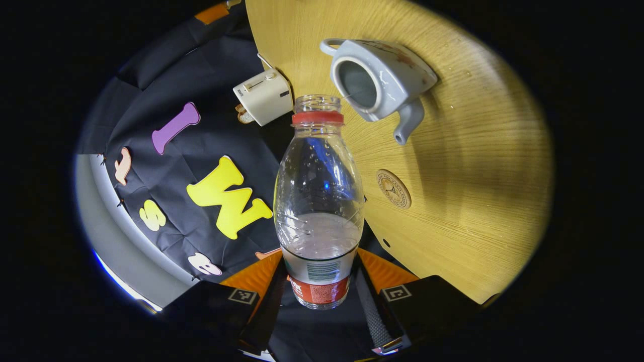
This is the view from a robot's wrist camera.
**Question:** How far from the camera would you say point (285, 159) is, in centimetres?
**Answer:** 9.6 cm

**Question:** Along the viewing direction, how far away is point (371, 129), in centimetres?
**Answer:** 23.0 cm

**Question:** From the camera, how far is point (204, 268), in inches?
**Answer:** 25.8 in

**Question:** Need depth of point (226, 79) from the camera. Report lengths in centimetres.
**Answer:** 46.4 cm

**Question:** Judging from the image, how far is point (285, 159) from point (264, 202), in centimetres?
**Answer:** 60.0 cm

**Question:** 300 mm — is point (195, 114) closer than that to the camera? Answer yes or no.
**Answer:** no

